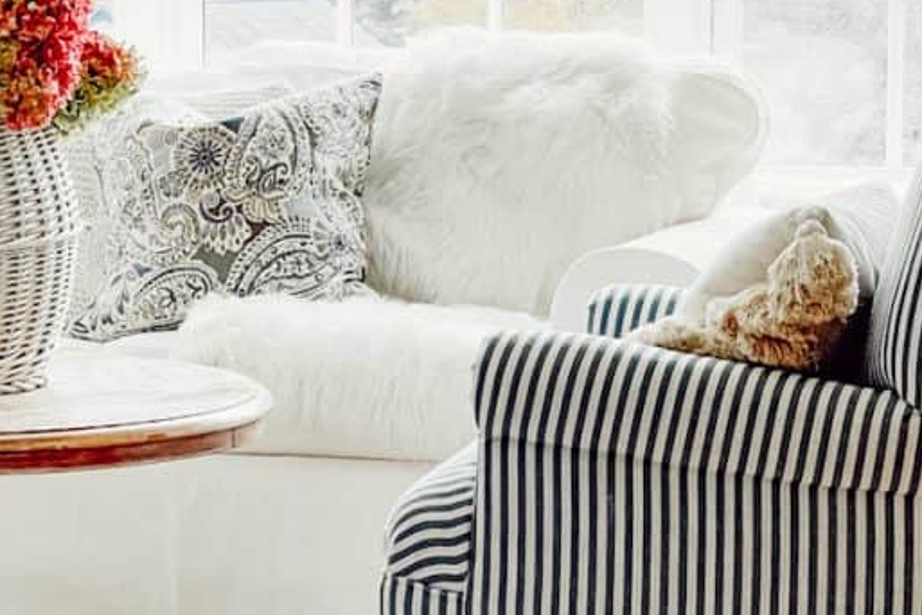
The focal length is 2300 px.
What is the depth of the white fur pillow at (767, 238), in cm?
263.1
